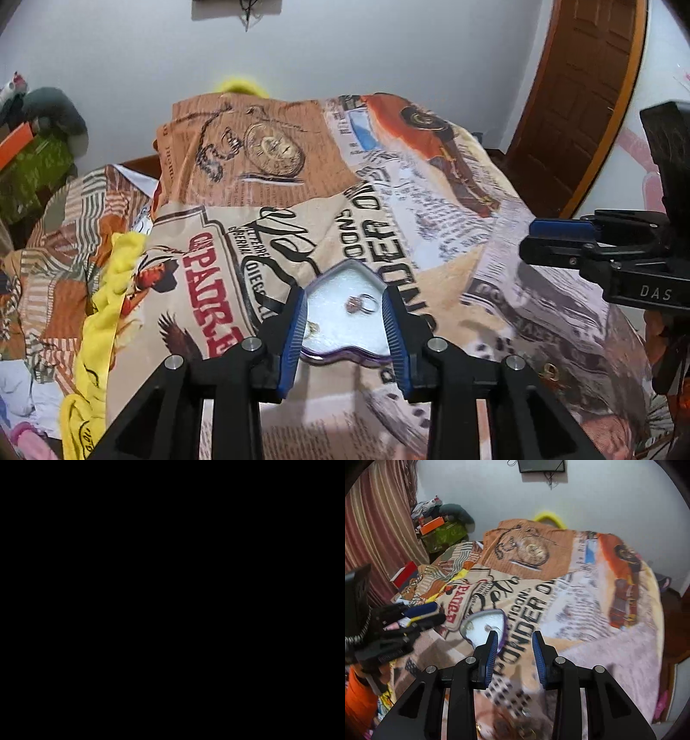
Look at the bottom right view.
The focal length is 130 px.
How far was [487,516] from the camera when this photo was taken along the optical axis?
127.8 centimetres

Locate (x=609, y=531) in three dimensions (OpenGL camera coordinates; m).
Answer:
(0.918, 0.672, -0.876)

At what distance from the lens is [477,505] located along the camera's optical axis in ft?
3.919

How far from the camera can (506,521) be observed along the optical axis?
0.602 metres

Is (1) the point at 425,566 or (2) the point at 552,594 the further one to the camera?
(1) the point at 425,566

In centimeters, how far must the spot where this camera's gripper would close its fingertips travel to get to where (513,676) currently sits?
9.7

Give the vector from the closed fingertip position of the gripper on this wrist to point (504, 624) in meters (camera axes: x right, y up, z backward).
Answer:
(-0.017, -0.008, -0.127)

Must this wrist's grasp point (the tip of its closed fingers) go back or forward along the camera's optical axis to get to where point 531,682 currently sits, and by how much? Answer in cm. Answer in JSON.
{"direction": "forward", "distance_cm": 4.1}

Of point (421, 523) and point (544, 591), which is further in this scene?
point (421, 523)

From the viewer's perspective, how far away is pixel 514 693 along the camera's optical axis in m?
0.163

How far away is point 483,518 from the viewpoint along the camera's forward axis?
1324 millimetres

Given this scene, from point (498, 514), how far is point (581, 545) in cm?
108.7

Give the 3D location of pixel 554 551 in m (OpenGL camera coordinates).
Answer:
(0.174, 0.214, -0.512)

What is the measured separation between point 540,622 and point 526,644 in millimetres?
55

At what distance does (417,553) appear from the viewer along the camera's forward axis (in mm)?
1319

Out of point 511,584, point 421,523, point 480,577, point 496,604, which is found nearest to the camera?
point 496,604

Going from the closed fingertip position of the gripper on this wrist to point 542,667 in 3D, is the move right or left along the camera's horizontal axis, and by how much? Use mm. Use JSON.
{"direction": "right", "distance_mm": 17}

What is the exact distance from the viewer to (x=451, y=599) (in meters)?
0.338

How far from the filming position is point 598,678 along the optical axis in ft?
0.183

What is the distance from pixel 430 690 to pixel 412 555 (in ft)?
6.154

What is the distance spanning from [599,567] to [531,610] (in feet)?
1.103

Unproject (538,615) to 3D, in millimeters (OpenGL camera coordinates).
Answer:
(53, -28, -279)

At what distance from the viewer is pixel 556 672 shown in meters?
0.069

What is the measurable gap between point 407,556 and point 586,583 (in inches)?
74.16

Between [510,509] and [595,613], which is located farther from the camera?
[510,509]

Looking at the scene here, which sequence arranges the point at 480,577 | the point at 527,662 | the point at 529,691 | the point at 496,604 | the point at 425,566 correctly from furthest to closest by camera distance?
the point at 425,566, the point at 480,577, the point at 496,604, the point at 527,662, the point at 529,691

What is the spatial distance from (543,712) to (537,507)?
1.405 m
